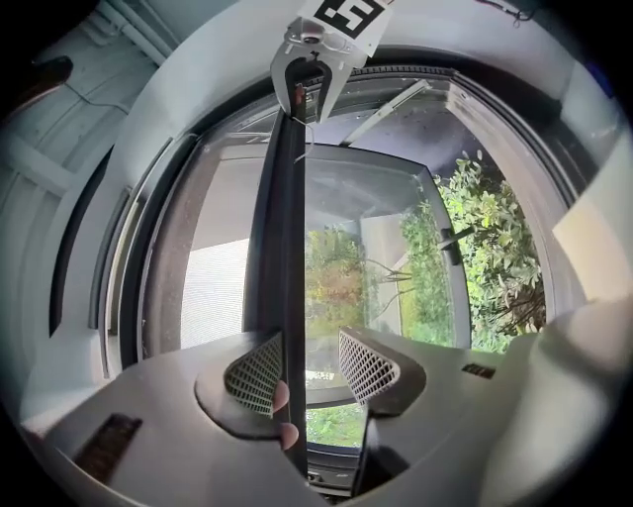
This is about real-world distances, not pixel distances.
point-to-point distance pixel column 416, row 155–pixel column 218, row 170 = 76.0 cm
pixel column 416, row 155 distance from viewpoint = 49.4 cm
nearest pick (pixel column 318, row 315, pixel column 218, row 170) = pixel column 318, row 315
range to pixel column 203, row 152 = 33.8 cm
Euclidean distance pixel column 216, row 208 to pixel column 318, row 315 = 37.7 cm
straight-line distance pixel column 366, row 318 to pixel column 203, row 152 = 64.4 cm
